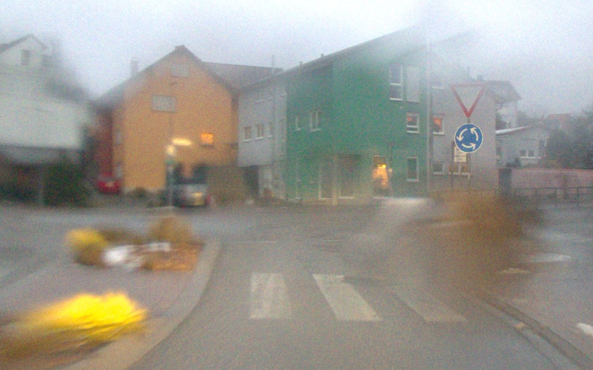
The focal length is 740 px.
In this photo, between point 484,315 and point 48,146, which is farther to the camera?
point 48,146

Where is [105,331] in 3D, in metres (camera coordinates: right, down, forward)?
(-1.69, 1.24, 6.63)

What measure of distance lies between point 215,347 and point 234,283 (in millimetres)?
4031

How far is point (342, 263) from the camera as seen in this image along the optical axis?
13795 millimetres

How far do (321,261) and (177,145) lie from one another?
25.4 m

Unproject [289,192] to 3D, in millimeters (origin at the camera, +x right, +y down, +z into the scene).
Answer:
(-461, 457, 47858)

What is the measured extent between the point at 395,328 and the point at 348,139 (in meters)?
35.9

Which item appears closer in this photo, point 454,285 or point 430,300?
point 430,300

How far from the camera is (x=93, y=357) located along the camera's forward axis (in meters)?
6.14

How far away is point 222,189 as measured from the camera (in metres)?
46.2

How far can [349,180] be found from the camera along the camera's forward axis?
44530 millimetres

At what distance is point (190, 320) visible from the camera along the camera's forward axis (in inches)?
312

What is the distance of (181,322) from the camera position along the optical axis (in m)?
7.74

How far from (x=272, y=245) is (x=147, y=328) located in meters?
10.4

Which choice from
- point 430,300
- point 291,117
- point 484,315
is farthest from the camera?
point 291,117

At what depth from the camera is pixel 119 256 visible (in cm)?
1290

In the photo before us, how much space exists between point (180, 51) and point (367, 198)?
22.7 m

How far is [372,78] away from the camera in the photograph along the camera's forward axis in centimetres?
4424

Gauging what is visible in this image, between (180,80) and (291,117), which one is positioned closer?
(291,117)

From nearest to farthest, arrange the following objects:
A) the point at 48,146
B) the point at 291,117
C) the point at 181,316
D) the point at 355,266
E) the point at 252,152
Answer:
the point at 181,316, the point at 355,266, the point at 48,146, the point at 291,117, the point at 252,152

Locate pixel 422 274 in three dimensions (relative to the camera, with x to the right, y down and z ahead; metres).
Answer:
(2.13, 1.44, 12.46)

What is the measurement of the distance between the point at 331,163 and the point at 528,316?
3689cm

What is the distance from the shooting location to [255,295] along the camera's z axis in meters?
9.87
